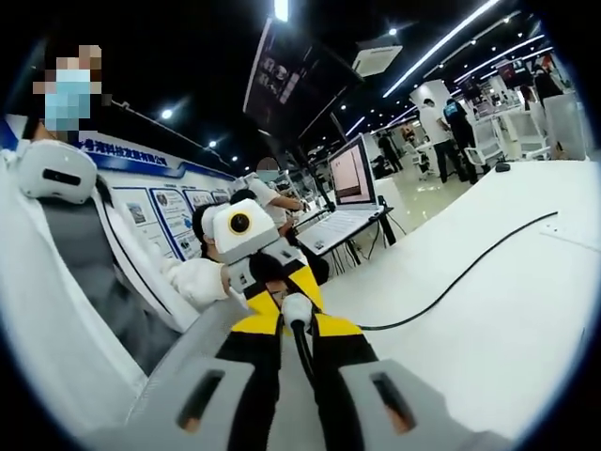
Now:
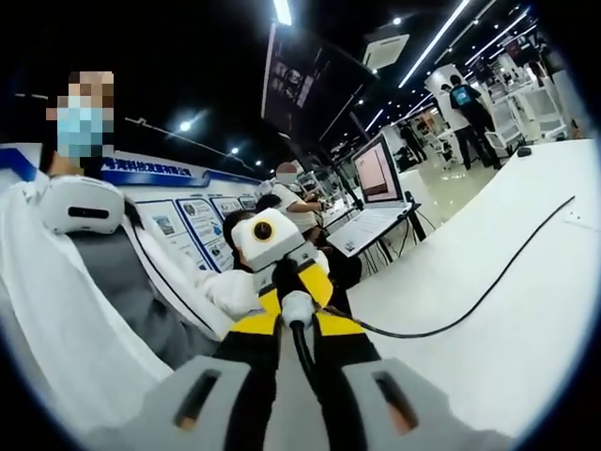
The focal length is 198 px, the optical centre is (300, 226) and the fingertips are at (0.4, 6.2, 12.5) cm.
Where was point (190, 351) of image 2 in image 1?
[150, 340]
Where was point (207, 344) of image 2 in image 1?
[168, 334]
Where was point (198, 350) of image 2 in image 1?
[162, 337]
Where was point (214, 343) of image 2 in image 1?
[176, 333]
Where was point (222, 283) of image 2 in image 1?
[186, 271]
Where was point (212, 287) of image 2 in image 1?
[177, 274]
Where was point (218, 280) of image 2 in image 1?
[183, 268]
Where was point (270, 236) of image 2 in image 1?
[247, 229]
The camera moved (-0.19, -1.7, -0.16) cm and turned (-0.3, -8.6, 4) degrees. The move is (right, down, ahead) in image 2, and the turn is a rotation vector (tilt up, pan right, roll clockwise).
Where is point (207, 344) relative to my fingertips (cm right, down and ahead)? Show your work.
In image 1: (168, 334)
Lens distortion: too large to triangulate
Depth by eye ≈ 23.5 cm
Right of the camera ≈ -14.0 cm
Down from the camera ≈ 17.8 cm
Offset = (right, down, depth) - fingertips = (-14.0, 17.8, 23.5) - (0.4, 6.2, 12.5) = (-14.4, 11.6, 11.0) cm
Would closing now pinch that exact spot? no
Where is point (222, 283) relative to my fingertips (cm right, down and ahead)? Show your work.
In image 1: (186, 271)
Lens distortion: too large to triangulate
Depth by eye ≈ 33.5 cm
Right of the camera ≈ -14.5 cm
Down from the camera ≈ 10.5 cm
Offset = (right, down, depth) - fingertips = (-14.5, 10.5, 33.5) - (0.4, 6.2, 12.5) = (-14.9, 4.3, 21.0) cm
Would closing now pinch that exact spot? no
